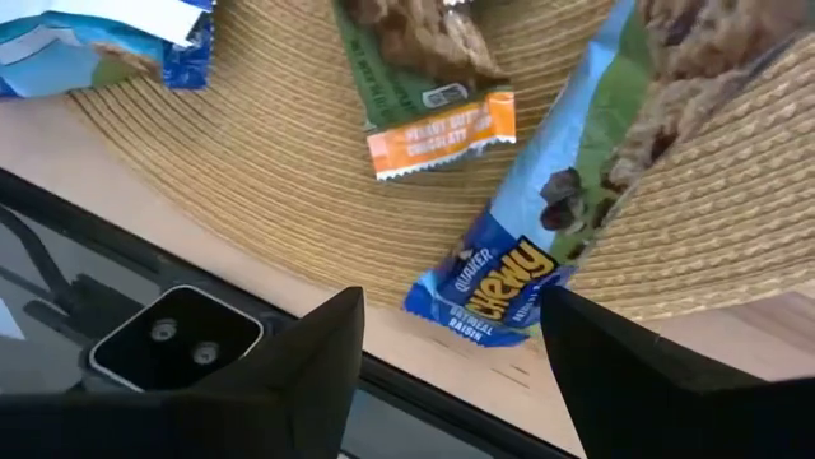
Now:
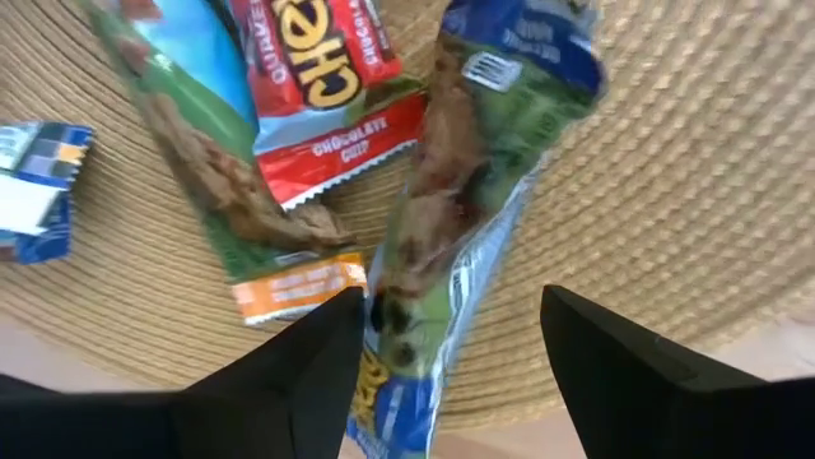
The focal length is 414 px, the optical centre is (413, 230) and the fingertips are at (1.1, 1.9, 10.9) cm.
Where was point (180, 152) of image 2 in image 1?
out of view
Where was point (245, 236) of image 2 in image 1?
[396, 61]
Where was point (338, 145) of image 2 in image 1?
out of view
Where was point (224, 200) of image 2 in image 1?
[382, 9]
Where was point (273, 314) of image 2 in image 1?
[405, 169]
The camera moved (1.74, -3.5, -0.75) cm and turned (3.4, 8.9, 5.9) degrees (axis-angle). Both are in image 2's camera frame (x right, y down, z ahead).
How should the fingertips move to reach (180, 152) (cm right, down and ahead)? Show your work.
In image 1: out of view, so can't triangulate
Depth ≈ 9.3 cm
Right of the camera = (x − centre x) × depth ÷ focal length = (180 − 413) × 9.3 ÷ 414 = -5.2 cm
Down from the camera = (y − centre y) × depth ÷ focal length = (152 − 230) × 9.3 ÷ 414 = -1.8 cm
From the fingertips = (right, down, depth) − fingertips = (-5.2, -1.8, 9.3) − (1.1, 1.9, 10.9) = (-6.3, -3.7, -1.6) cm
Is that point where the fingertips would close? no
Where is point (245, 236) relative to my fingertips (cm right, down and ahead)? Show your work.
In image 1: (396, 61)
Lens distortion: small
Corrected for the turn = (396, 61) rotated by (-3.4, -8.9, -5.9) degrees = (316, 92)
Shift in y = 92 − 236 = -144 px
Pixels from centre = 92 − 230 = -138 px
Depth = (focal length × move down − pixels from centre × move ahead) ÷ shift = (414 × (-3.5) − (-138) × (-0.75)) ÷ (-144) = (-1449 − 103.5) ÷ (-144) = -1552.5 ÷ (-144) = 10.8 cm
Right of the camera = (x − centre x) × depth ÷ focal length = (245 − 413) × 10.8 ÷ 414 = -4.4 cm
Down from the camera = (y − centre y) × depth ÷ focal length = (236 − 230) × 10.8 ÷ 414 = 0.2 cm
From the fingertips = (right, down, depth) − fingertips = (-4.4, 0.2, 10.8) − (1.1, 1.9, 10.9) = (-5.5, -1.7, -0.1) cm
Is that point where the fingertips would close? no
